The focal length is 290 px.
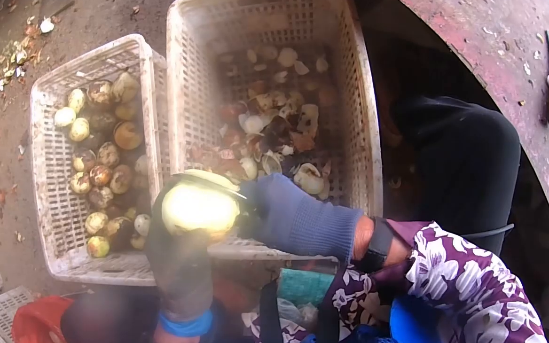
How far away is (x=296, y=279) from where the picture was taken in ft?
1.493

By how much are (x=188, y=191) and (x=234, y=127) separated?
0.472 metres

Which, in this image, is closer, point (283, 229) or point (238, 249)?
point (283, 229)

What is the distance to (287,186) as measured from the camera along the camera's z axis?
29.1cm

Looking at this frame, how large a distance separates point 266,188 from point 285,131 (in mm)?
441

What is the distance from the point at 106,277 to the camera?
0.499m

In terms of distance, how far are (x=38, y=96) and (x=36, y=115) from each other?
0.051m

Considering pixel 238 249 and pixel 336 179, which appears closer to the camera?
pixel 238 249

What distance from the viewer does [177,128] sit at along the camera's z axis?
0.496 m

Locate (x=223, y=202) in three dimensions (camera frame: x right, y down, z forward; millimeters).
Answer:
(-49, 30, 278)

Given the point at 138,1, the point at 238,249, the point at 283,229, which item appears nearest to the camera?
the point at 283,229

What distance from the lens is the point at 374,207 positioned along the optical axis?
1.487 feet

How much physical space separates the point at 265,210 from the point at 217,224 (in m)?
0.050

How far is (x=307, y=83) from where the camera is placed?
0.736m

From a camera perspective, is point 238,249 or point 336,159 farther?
point 336,159

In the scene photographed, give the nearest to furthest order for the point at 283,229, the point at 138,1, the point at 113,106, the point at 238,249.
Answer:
the point at 283,229, the point at 238,249, the point at 113,106, the point at 138,1

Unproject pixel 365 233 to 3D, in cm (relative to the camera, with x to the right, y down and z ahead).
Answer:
(9.2, 5.8, 27.3)

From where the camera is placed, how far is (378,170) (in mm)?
452

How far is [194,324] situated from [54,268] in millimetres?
519

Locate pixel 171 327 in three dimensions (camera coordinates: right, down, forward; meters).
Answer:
(-0.106, 0.166, 0.262)

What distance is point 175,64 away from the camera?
49.3cm

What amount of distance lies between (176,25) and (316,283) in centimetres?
54.4

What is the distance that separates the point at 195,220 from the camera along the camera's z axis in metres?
0.246
